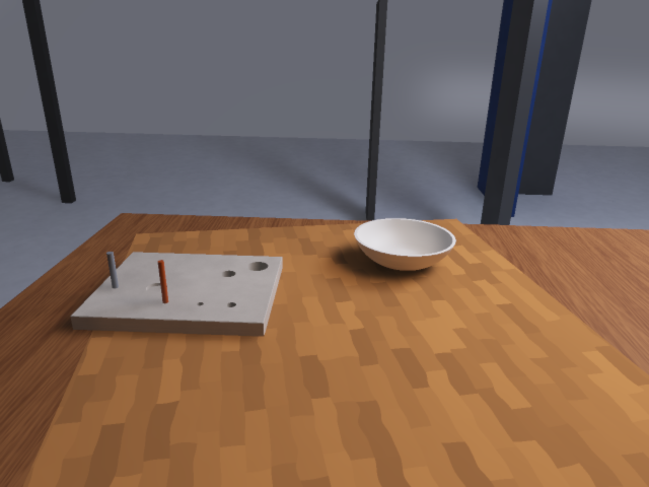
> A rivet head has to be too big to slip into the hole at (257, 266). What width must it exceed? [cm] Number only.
2.2
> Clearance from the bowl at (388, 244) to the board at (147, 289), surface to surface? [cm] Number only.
8.2
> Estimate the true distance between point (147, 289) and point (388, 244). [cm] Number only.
27.3
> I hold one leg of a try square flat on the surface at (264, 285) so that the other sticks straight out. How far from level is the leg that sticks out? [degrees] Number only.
90
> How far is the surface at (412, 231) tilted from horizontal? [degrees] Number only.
55
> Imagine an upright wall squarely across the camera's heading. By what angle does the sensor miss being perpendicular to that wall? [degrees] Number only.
67
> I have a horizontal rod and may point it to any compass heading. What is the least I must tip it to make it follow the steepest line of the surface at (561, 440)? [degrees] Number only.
0
